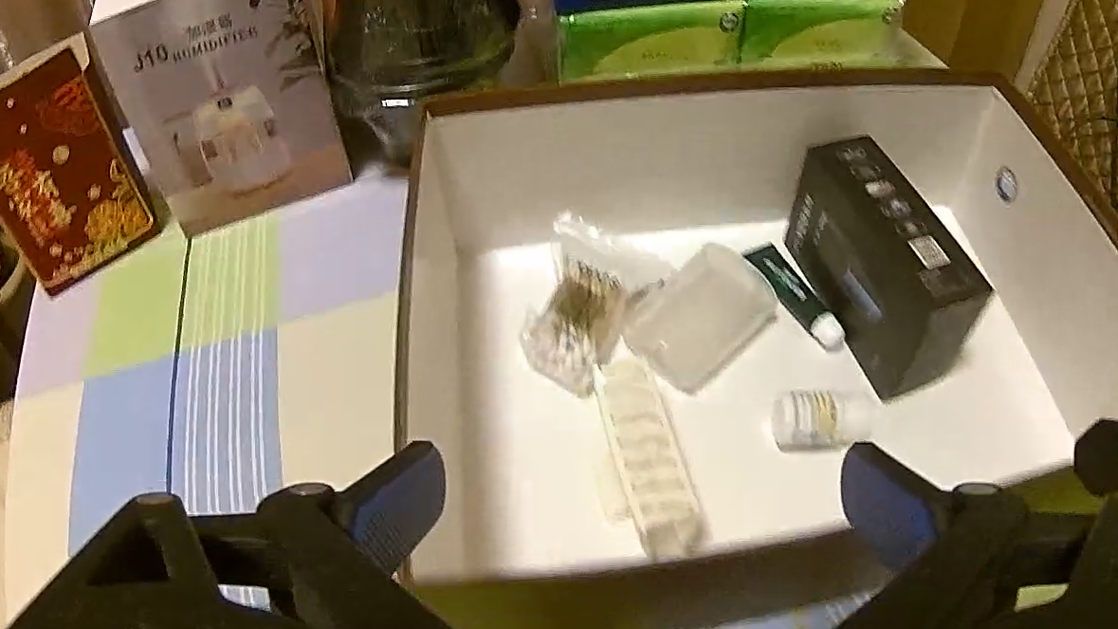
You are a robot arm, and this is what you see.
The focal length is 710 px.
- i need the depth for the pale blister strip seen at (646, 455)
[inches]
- 13.2 inches.
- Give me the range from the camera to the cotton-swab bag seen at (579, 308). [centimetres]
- 36.5 centimetres.
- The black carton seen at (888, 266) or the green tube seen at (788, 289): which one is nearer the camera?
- The black carton.
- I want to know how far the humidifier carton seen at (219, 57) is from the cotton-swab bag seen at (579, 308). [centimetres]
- 26.3 centimetres.
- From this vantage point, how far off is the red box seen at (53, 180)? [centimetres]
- 32.9 centimetres.
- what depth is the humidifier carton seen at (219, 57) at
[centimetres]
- 34.8 centimetres.
